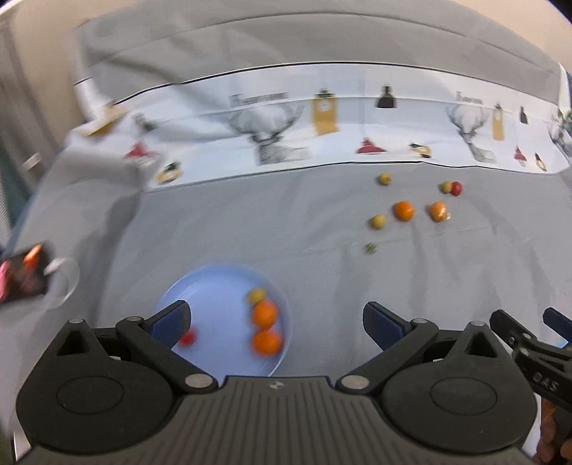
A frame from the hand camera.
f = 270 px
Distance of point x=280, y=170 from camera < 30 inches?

yes

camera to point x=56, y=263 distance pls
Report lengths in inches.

approximately 9.9 inches

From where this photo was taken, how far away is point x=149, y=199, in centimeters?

approximately 52.1 centimeters

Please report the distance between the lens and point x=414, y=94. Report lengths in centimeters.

approximately 55.3 centimeters

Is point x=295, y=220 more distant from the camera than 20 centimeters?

yes

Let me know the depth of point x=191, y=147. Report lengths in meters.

approximately 0.596 meters

